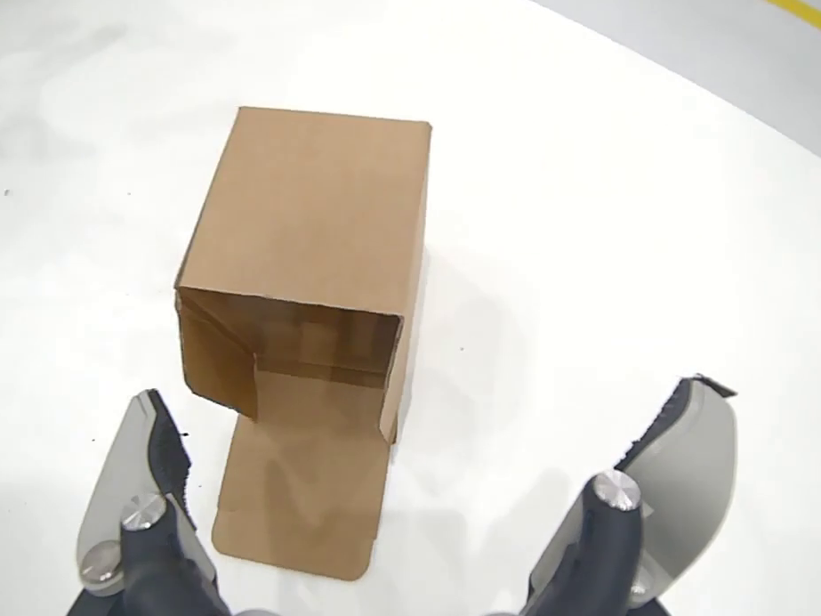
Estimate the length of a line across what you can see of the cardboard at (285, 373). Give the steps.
Actual size ~ 19.8 cm
Edges: (262, 562), (318, 114)
Size in pixels = sqrt((318 - 262)**2 + (562 - 114)**2) = 451 px
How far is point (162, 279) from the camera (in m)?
0.254
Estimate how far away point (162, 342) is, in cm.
24.3
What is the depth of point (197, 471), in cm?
22.0
